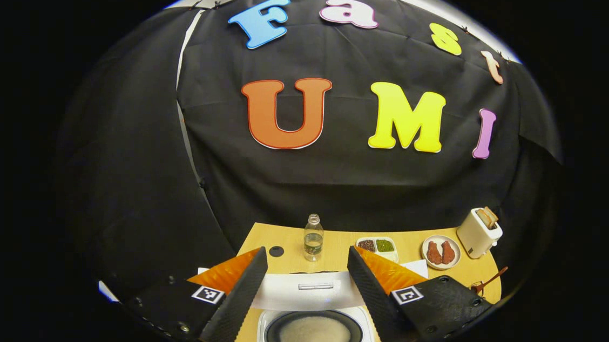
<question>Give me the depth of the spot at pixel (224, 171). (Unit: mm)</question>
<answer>About 690 mm.</answer>
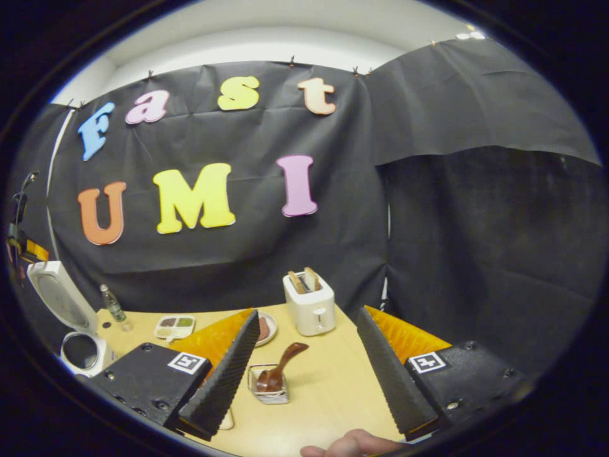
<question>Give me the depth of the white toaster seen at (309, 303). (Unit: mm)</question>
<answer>About 538 mm.</answer>
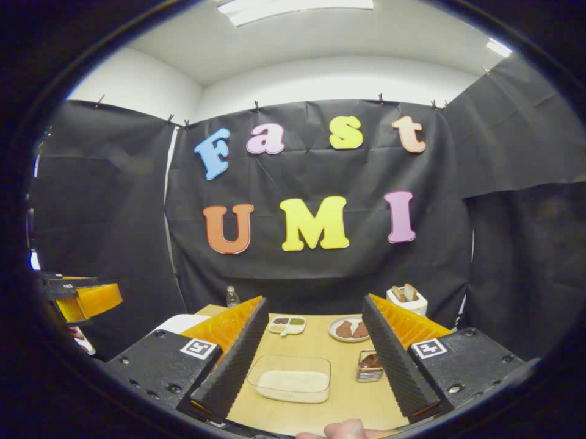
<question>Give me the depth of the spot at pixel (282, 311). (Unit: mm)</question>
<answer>About 1005 mm.</answer>
